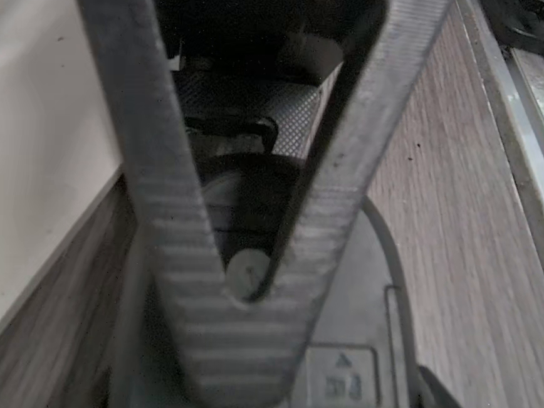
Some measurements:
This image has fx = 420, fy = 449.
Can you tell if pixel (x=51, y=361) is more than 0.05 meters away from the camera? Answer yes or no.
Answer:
Yes
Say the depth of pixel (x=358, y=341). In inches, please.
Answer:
Approximately 3.2 inches.
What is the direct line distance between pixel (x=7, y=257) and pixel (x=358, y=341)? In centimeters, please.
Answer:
9.1 centimeters or so.
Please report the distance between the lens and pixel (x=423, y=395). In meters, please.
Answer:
Pixel (x=423, y=395) sits about 0.087 meters away.
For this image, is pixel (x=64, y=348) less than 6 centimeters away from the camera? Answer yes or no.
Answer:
No
